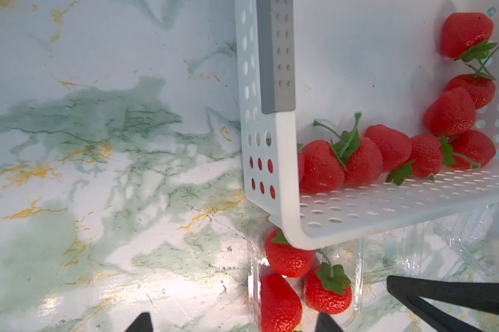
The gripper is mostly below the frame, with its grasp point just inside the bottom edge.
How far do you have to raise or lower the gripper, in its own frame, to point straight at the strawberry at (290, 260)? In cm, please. Down by 5.0 centimetres
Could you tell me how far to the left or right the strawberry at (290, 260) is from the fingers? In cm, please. Right by 4.9 centimetres
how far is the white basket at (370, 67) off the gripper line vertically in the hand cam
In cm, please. Up by 7.4 centimetres
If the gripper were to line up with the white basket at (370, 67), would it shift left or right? Right
